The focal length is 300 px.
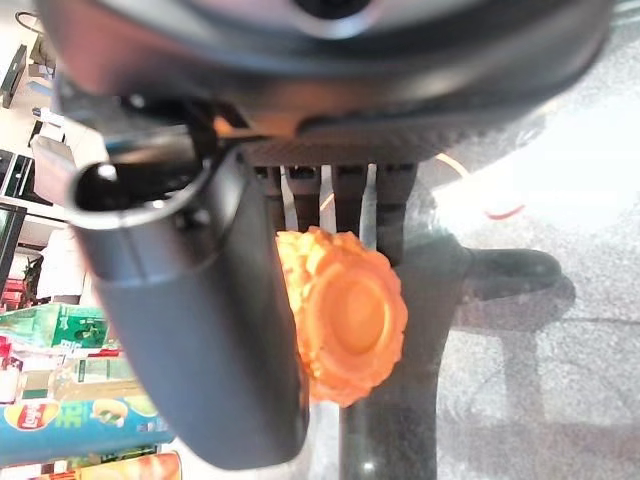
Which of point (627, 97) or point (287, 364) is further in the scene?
point (627, 97)

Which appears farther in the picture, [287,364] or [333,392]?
[333,392]

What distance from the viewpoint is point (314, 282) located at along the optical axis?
11.5 centimetres

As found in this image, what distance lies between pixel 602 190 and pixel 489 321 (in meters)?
0.080

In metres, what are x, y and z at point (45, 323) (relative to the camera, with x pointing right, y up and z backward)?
(-0.329, -0.092, -0.364)

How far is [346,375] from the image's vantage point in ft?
0.369

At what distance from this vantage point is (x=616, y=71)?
0.134 metres

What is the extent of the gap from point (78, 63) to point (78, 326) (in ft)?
1.448

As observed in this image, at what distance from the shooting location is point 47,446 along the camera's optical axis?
29.4 centimetres

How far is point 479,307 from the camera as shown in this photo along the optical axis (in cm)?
16.9

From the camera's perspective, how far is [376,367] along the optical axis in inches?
4.73

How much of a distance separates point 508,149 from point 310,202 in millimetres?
116

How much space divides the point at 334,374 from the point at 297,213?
0.083 m

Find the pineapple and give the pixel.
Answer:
(345,311)

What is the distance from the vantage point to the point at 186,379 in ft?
0.210

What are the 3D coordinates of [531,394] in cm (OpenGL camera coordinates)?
(10.3, -7.1, -14.4)

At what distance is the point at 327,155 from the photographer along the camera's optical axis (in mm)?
81

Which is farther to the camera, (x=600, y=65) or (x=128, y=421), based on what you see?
(x=128, y=421)
